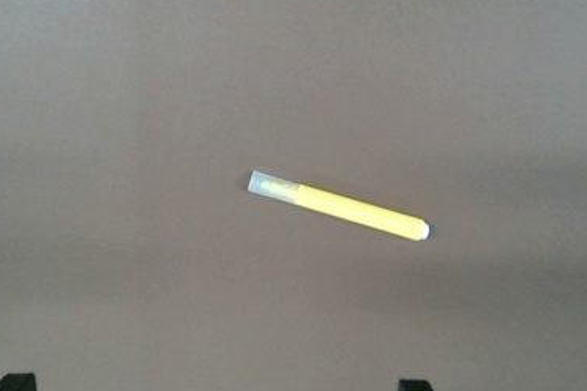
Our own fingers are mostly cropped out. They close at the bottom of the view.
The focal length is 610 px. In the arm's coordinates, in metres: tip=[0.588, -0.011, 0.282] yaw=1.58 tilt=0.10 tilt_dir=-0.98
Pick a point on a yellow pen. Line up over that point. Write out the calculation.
Yellow pen: pixel (338, 207)
Where the gripper would land: (276, 186)
Gap right in the image ≈ 0.044 m
Gap up in the image ≈ -0.014 m
Image right, in the arm's axes = (cos(yaw), sin(yaw)) = (cos(1.58), sin(1.58)) = (-0.009, 1.000)
Image up, in the arm's axes = (-sin(yaw), cos(yaw)) = (-1.000, -0.009)
Move = gap right × image right + gap up × image up = 0.044 × (-0.009, 1.000) + (-0.014) × (-1.000, -0.009) = (0.014, 0.044) m
Goal = tip + move = (0.588, -0.011) + (0.014, 0.044) = (0.602, 0.033) m
Length of the move = √(0.014² + 0.044²) = 0.046 m
Lined up already (within 0.02 m)? 0.046 ≥ 0.02, so no
